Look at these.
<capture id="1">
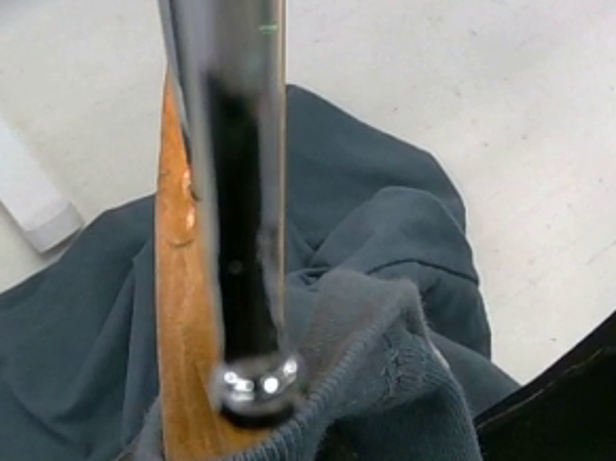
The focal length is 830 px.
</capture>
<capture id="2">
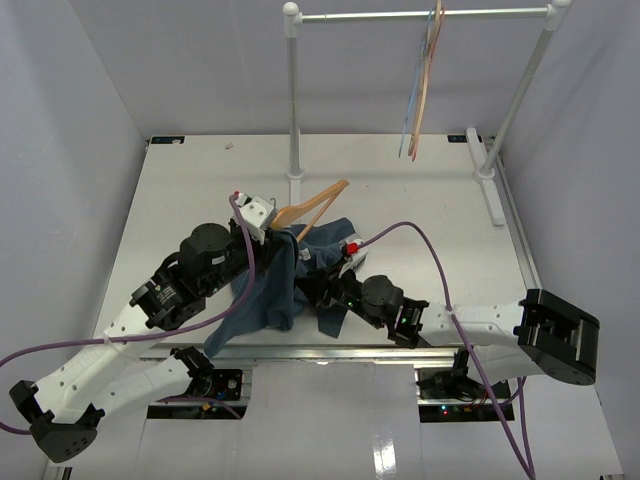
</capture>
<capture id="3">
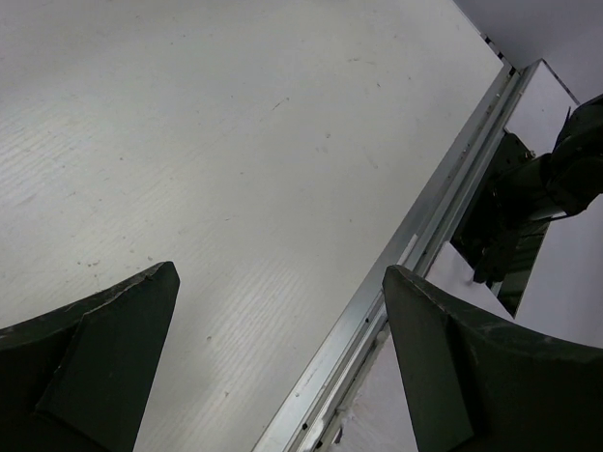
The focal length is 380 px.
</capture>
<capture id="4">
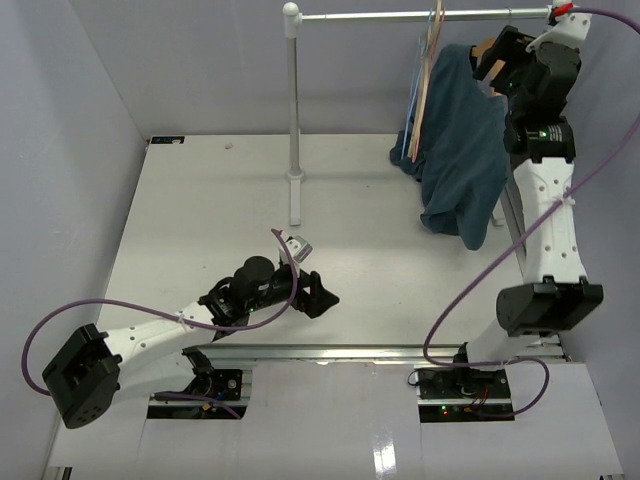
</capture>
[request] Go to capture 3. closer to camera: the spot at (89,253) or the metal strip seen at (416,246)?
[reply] The spot at (89,253).
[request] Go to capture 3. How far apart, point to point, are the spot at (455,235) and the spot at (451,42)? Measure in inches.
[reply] 10.6 in.
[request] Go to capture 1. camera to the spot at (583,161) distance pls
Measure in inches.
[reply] 19.6 in.
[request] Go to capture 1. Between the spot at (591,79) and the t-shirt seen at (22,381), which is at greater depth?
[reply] The spot at (591,79).
